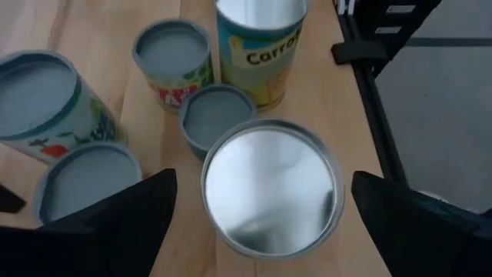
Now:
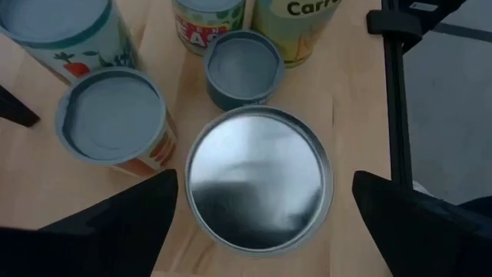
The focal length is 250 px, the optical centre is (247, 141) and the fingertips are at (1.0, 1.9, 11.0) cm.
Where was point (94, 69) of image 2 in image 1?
[71, 148]
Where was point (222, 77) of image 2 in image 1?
[198, 131]
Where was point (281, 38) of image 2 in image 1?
[250, 86]
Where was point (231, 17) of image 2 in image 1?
[198, 76]
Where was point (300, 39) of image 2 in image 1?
[268, 84]
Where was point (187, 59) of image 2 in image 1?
[167, 120]
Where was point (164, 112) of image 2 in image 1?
[140, 178]
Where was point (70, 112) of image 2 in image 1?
[48, 193]
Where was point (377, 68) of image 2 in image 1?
[351, 95]
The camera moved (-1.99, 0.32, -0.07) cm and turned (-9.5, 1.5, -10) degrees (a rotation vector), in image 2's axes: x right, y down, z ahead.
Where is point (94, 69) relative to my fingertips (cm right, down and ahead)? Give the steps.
Match in image 1: (71, 148)
Lens distortion: small
With the camera's turn undone = (71, 148) rotated by (9.5, -1.5, 10) degrees = (63, 74)
Shift in x = 63 - 94 = -31 px
Pixels from centre = 63 - 247 = -184 px
Depth = (focal length * move right - pixels from centre * move ahead) / shift = (250 * (-1.99) - (-184) * (-0.07)) / (-31) = (-497.5 - 12.88) / (-31) = -510.38 / (-31) = 16.5 cm
Right of the camera: about -10.3 cm
Down from the camera: about -4.8 cm
Offset = (right, down, depth) - fingertips = (-10.3, -4.8, 16.5) - (1.0, 1.9, 11.0) = (-11.3, -6.7, 5.5) cm
Between the fingers? no
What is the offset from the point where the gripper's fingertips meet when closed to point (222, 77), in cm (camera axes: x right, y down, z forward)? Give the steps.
Match in image 1: (198, 131)
Lens distortion: small
With the camera's turn undone = (198, 131) rotated by (9.5, -1.5, 10) degrees = (196, 80)
Shift in x = 196 - 222 = -26 px
Pixels from centre = 196 - 247 = -51 px
Depth = (focal length * move right - pixels from centre * move ahead) / shift = (250 * (-1.99) - (-51) * (-0.07)) / (-26) = (-497.5 - 3.57) / (-26) = -501.07 / (-26) = 19.3 cm
Right of the camera = (x - centre x) * depth / focal length = (222 - 247) * 19.3 / 250 = -1.9 cm
Down from the camera = (y - centre y) * depth / focal length = (77 - 141) * 19.3 / 250 = -4.9 cm
Offset = (right, down, depth) - fingertips = (-1.9, -4.9, 19.3) - (1.0, 1.9, 11.0) = (-2.9, -6.8, 8.3) cm
Between the fingers? no
